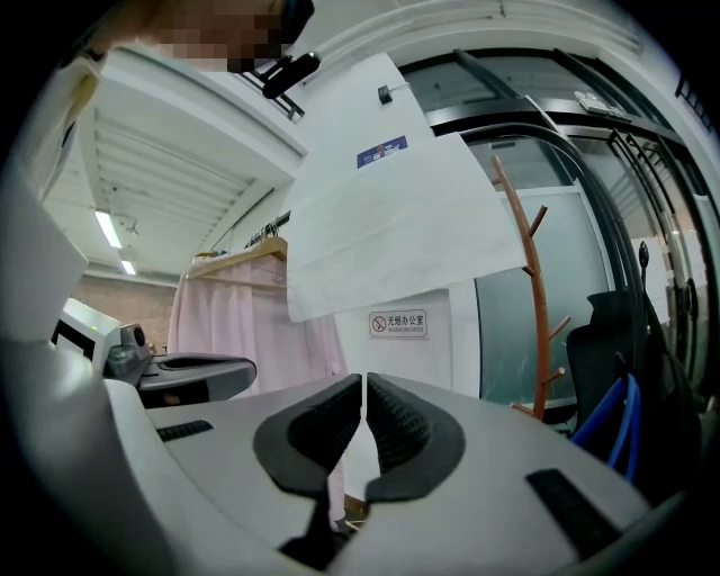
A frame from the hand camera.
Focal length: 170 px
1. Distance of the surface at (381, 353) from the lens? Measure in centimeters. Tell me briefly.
The surface at (381, 353) is at a depth of 70.0 centimeters.
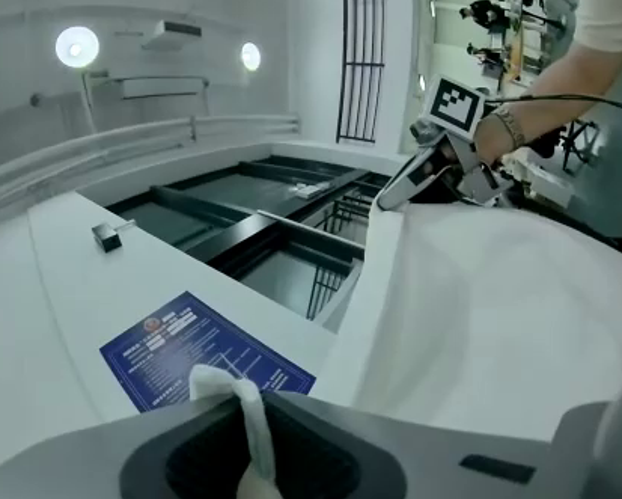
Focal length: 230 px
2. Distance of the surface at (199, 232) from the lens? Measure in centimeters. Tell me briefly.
The surface at (199, 232) is at a depth of 187.6 centimeters.
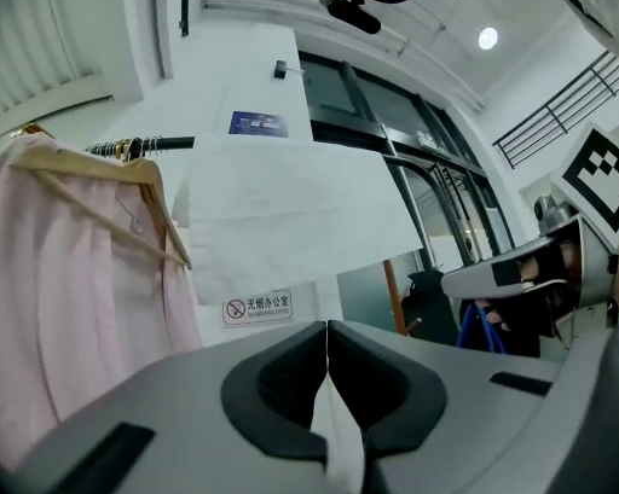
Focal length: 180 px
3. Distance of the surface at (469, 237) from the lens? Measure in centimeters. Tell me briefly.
The surface at (469, 237) is at a depth of 156.5 centimeters.
